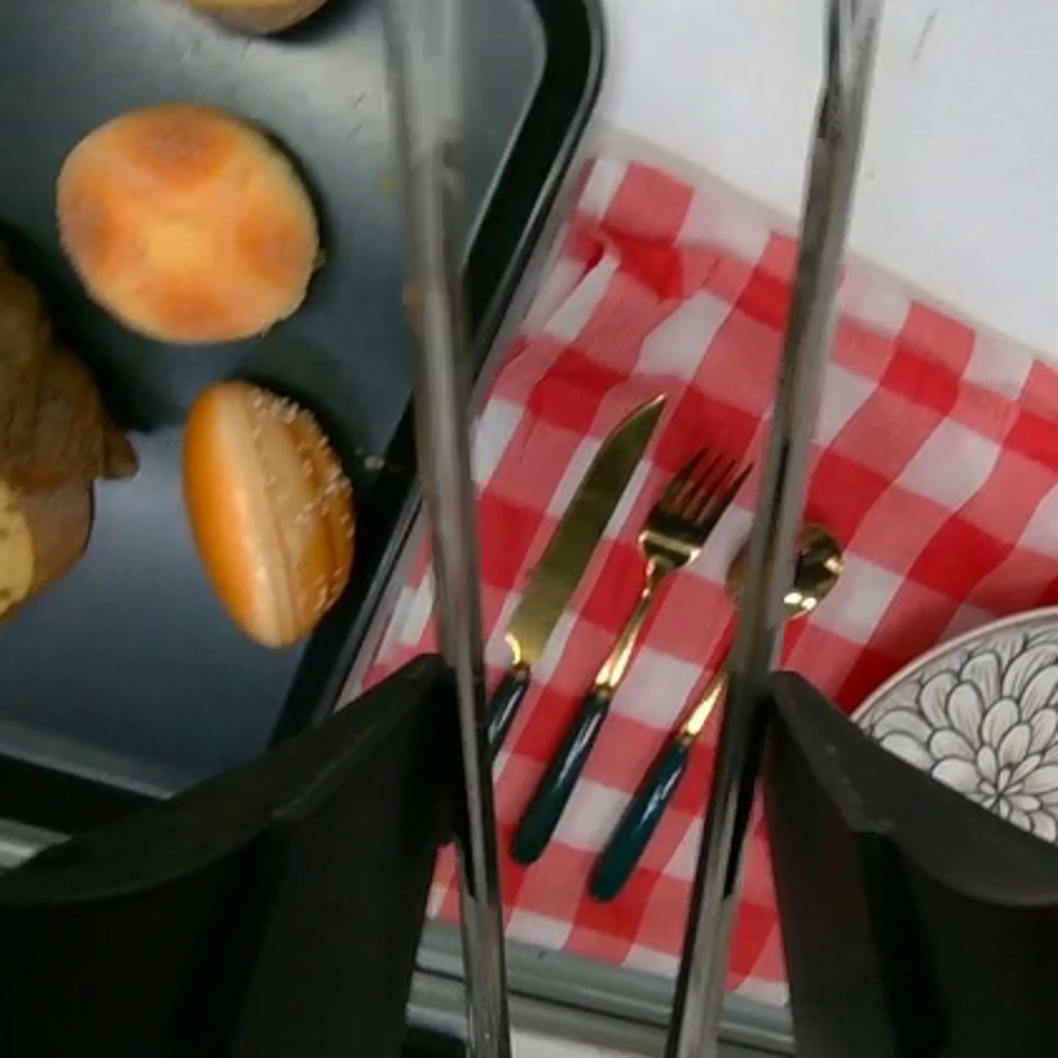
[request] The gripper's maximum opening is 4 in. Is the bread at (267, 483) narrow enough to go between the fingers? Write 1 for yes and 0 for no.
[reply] 1
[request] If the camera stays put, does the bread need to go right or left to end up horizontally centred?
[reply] right
